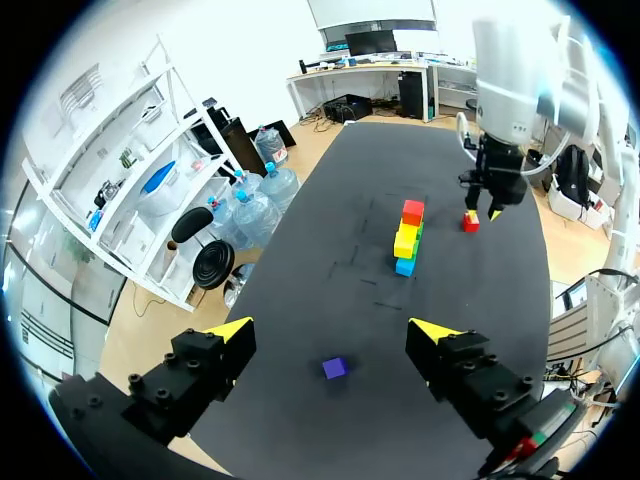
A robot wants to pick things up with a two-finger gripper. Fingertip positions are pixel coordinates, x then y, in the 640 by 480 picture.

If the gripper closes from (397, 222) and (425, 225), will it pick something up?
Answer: Yes

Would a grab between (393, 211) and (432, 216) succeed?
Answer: Yes

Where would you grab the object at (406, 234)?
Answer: [[388, 220], [433, 231]]

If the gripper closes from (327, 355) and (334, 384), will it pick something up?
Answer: Yes

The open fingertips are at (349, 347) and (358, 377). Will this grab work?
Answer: No

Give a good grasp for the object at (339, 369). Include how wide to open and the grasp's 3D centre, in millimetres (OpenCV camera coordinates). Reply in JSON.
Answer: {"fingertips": [[322, 372], [352, 363]], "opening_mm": 54, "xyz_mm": [13, 206, 308]}

